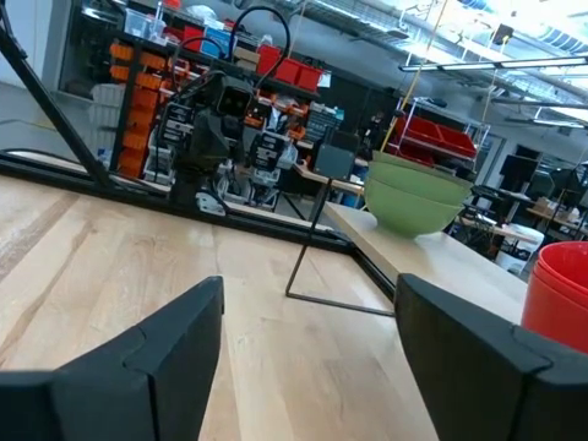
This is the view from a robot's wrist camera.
* **3D dist the spot at pixel <83, 61> to the spot at pixel <259, 354> (cm):** 460.4
* **closest between the spot at pixel <195, 266> and the spot at pixel <241, 229>:** spot at pixel <195, 266>
* **depth separation the spot at pixel <543, 366> to the spot at pixel <83, 61> (cm):** 395.9
* **lens-to-spot at pixel <478, 333> distance (cm):** 7.2
* **deeper object, the spot at pixel <544, 190> vs the spot at pixel <259, 354>:** spot at pixel <544, 190>
